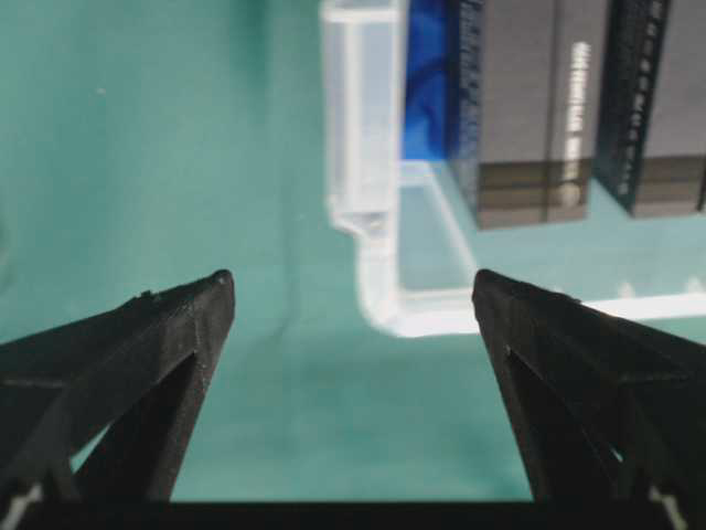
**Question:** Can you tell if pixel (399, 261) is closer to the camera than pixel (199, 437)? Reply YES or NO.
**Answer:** YES

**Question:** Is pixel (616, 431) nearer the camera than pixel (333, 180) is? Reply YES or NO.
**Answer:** YES

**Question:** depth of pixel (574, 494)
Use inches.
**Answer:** about 5 in

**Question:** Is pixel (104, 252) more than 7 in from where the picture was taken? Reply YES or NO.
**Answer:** YES

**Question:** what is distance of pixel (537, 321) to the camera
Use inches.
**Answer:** about 5 in

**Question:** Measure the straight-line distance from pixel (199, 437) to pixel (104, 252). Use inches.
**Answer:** about 7 in

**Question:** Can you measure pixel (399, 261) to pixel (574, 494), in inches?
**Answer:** about 8 in

